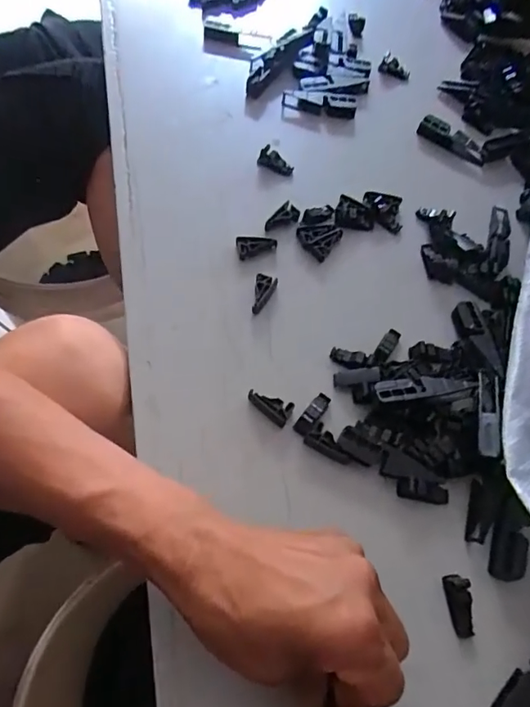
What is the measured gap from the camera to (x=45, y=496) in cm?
22.8

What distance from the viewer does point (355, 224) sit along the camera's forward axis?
0.39 metres

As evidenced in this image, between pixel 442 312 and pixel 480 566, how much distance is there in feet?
0.56

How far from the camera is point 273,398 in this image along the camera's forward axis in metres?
0.32

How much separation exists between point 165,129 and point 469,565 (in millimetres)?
432

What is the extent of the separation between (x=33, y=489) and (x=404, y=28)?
1.766 ft

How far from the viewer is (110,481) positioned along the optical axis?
0.769 ft

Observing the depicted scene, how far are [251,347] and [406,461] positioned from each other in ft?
0.40

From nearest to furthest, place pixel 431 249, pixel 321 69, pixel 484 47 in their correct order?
pixel 431 249, pixel 321 69, pixel 484 47

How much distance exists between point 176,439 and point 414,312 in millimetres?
188

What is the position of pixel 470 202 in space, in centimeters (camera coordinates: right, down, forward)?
(16.9, -12.4, 41.4)

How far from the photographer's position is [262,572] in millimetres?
219

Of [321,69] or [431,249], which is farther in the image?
[321,69]

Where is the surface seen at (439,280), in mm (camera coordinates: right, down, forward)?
(130, -55, 376)

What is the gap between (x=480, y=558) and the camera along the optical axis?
289 mm

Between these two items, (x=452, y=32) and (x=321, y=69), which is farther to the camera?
(x=452, y=32)

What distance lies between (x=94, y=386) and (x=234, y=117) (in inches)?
10.90

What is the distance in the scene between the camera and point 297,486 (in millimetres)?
303

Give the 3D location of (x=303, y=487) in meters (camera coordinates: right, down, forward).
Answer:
(0.023, 0.080, 0.303)

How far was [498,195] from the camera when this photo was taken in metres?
0.42

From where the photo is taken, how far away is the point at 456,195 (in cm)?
41.7

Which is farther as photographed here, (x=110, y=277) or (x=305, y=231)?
(x=110, y=277)

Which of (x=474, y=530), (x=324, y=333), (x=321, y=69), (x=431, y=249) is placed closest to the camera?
(x=474, y=530)
